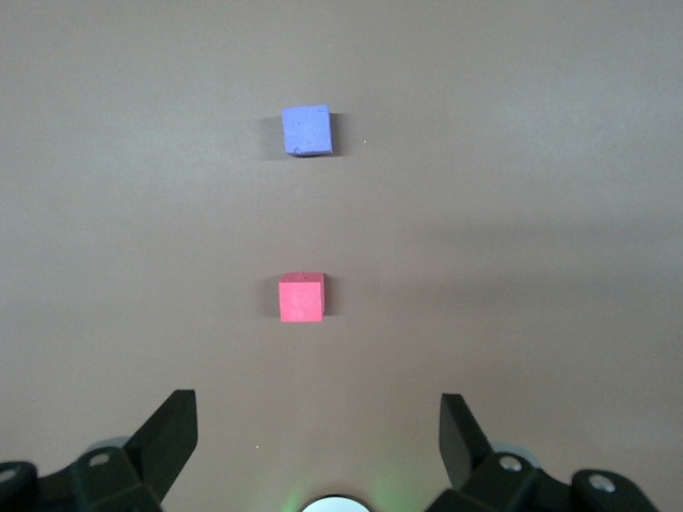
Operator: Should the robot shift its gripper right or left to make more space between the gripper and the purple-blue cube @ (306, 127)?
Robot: right
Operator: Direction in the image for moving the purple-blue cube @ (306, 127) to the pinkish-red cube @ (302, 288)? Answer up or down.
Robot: down
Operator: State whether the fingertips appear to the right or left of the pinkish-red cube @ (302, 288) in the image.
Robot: right
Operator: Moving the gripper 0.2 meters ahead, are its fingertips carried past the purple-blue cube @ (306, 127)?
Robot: No
